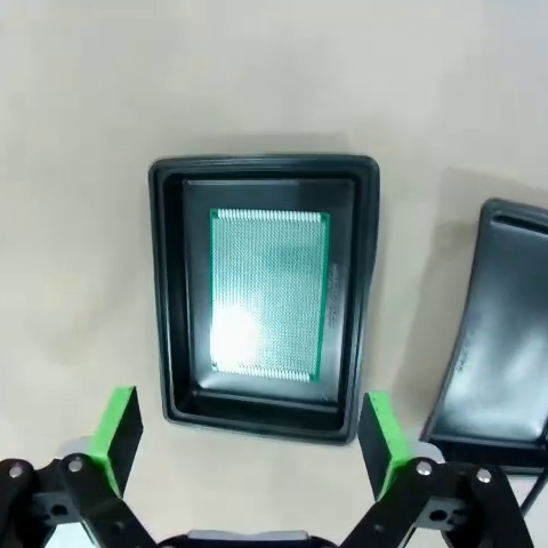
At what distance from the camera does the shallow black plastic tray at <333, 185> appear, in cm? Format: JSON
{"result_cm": 24.8}
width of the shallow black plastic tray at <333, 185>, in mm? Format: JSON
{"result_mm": 133}
